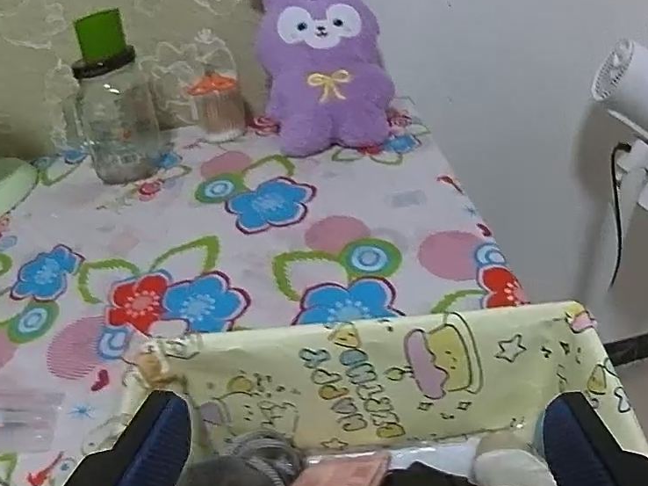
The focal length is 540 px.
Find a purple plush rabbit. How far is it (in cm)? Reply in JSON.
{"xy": [318, 36], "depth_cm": 53.6}
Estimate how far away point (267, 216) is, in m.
0.473
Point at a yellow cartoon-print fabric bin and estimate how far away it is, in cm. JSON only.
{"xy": [401, 381], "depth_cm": 23.4}
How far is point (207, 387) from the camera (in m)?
0.231
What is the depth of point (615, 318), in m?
1.063
